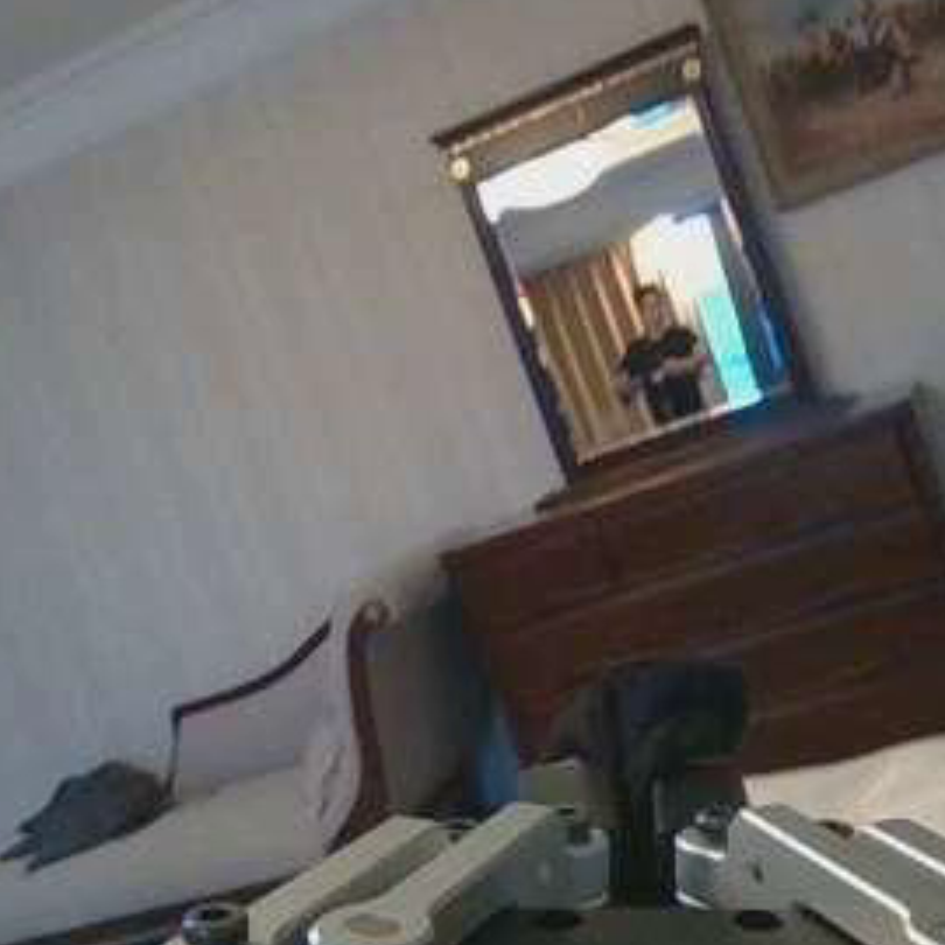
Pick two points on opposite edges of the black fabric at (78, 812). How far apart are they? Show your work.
Real size ~ 41.7 cm
Opposite edges: (22, 835), (162, 780)
Apparent size = sqrt((162 - 22)**2 + (835 - 780)**2) = 150 px
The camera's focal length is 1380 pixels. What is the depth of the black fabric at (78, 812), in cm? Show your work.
Depth = focal length * real size / apparent size = 1380 * 41.7 / 150 = 383.6 cm
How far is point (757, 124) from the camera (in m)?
3.423
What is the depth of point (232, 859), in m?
3.335
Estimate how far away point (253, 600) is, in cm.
402.1
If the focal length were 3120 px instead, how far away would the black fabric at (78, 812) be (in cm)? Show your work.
Depth = focal length * real size / apparent size = 3120 * 41.7 / 150 = 867.4 cm
